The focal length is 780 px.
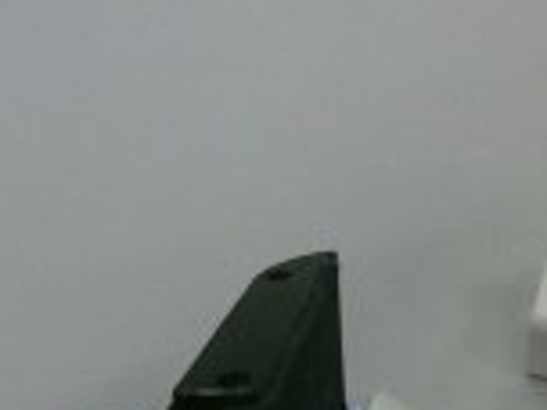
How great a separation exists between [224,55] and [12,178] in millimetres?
64

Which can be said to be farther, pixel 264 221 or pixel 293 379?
pixel 264 221

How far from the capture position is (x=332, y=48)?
0.229 m

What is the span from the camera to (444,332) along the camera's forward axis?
0.530 feet

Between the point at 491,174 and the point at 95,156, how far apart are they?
98 millimetres

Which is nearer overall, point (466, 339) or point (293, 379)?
point (293, 379)

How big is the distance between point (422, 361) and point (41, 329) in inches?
3.16

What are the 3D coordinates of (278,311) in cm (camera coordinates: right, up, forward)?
(0.1, -1.1, 8.6)

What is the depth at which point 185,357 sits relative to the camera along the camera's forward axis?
0.550ft

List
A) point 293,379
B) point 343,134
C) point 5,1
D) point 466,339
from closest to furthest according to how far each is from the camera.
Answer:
1. point 293,379
2. point 466,339
3. point 343,134
4. point 5,1

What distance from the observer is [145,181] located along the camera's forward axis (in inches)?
8.01

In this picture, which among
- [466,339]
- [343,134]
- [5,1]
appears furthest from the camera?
[5,1]

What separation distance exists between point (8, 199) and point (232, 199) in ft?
0.171

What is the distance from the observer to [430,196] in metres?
0.187

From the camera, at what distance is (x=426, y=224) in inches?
7.15

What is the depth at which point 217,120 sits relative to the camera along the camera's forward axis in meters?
0.215

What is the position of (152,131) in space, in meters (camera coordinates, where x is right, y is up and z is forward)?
(-0.029, 0.018, 0.215)

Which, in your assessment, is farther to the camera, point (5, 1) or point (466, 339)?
point (5, 1)

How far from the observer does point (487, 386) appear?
0.151m

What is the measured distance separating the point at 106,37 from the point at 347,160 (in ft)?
0.282

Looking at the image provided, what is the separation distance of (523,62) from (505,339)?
0.092 m

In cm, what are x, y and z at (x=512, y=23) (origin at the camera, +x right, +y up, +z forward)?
(7.1, 5.5, 22.8)

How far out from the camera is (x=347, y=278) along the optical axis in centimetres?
17.5
